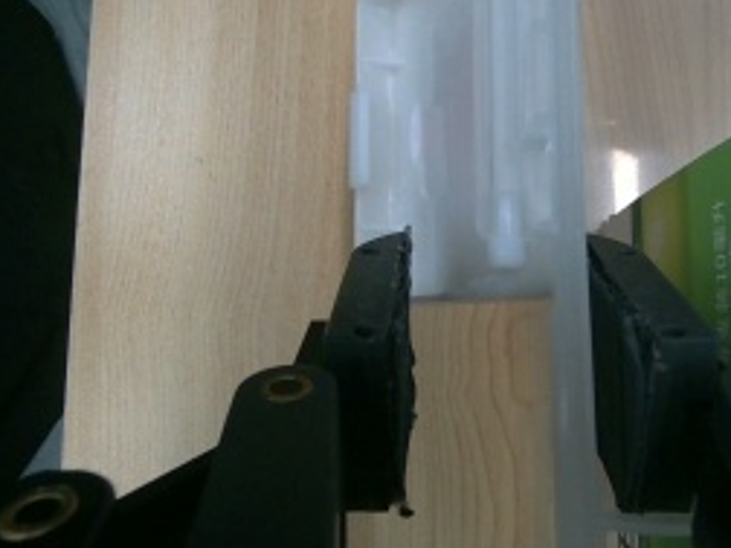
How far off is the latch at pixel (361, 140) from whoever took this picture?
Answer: About 11.0 cm.
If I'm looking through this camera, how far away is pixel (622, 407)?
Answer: About 7.5 cm.
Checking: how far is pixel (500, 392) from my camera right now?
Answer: About 16.9 cm.
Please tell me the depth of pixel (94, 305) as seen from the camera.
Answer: About 19.0 cm.
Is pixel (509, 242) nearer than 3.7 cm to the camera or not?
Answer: No.
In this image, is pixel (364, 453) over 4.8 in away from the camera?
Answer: No.
